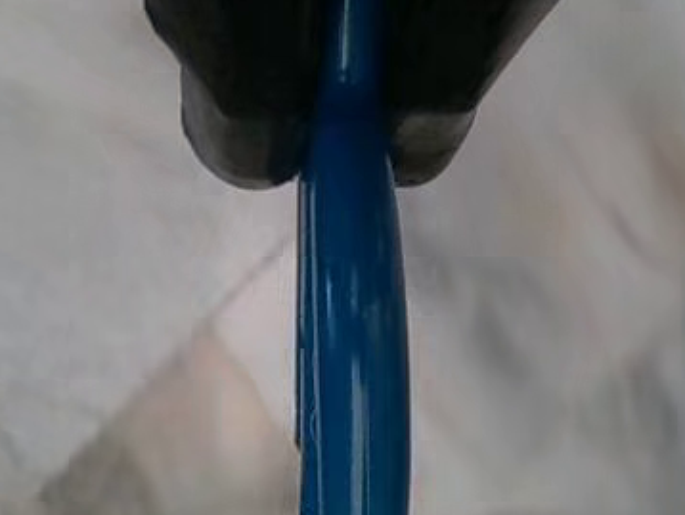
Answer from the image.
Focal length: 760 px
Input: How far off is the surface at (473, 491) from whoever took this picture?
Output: roughly 26.7 in
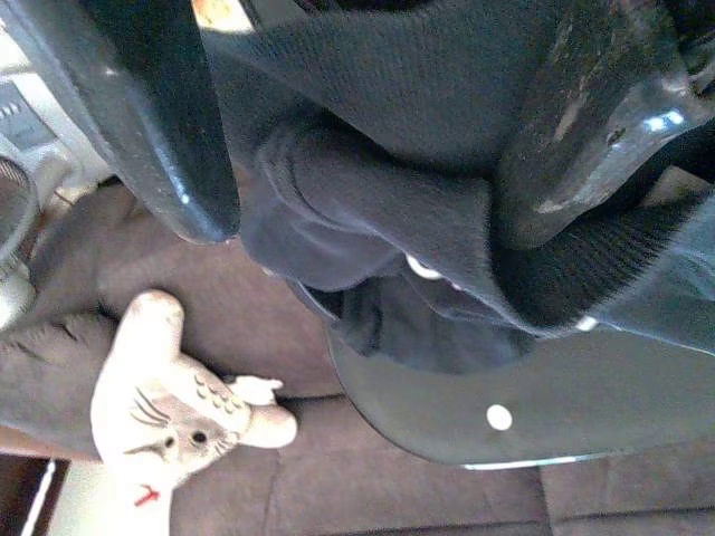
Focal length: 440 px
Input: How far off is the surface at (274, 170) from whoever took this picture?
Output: roughly 4.6 in
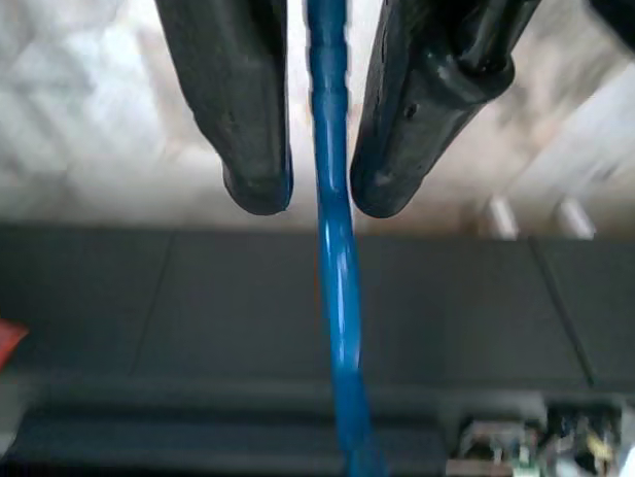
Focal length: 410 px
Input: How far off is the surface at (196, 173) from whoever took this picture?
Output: roughly 40.5 in
